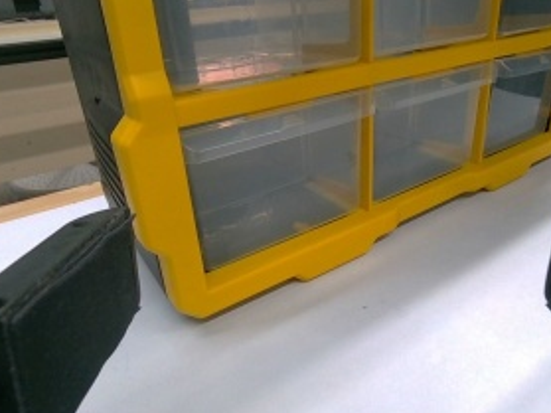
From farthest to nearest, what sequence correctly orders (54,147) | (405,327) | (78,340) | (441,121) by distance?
(54,147)
(441,121)
(405,327)
(78,340)

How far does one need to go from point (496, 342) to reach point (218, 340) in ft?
0.45

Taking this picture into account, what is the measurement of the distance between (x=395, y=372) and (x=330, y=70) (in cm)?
15.3

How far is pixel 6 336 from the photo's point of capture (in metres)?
0.06

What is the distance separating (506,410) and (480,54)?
0.23 meters

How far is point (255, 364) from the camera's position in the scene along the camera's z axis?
20.7cm

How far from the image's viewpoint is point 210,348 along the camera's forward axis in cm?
21.9

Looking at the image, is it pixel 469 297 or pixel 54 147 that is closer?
pixel 469 297

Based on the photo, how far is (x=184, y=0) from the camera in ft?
0.58

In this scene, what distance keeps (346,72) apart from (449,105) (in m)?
0.11

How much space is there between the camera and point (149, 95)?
0.17 metres

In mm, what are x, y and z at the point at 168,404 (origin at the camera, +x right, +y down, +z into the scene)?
(-47, 86, 192)

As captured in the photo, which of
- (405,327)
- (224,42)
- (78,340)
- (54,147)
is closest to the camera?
(78,340)

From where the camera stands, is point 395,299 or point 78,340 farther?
point 395,299

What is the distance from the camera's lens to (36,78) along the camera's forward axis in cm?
120.4

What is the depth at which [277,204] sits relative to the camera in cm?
24.6

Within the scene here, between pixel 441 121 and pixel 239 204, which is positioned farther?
pixel 441 121

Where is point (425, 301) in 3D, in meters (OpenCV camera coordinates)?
(0.084, 0.053, 0.236)

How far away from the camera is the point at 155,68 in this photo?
171 mm

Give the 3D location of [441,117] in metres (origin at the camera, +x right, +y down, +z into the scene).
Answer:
(0.119, -0.064, 0.301)

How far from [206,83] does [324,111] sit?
0.215ft

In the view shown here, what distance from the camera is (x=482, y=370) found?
192mm

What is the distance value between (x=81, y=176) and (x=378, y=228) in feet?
4.12
